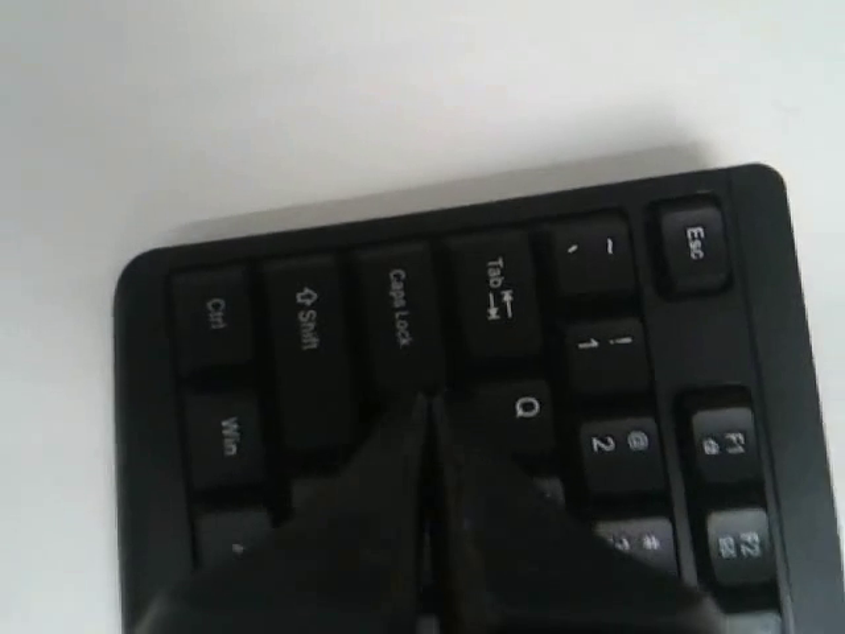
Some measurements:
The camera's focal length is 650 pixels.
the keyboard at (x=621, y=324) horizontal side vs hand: right
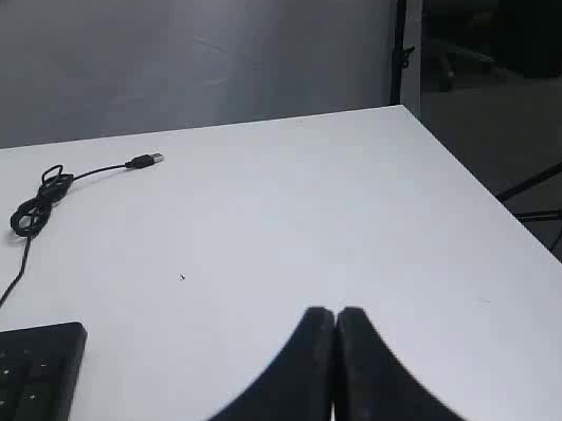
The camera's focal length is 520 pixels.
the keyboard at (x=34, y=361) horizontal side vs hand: left
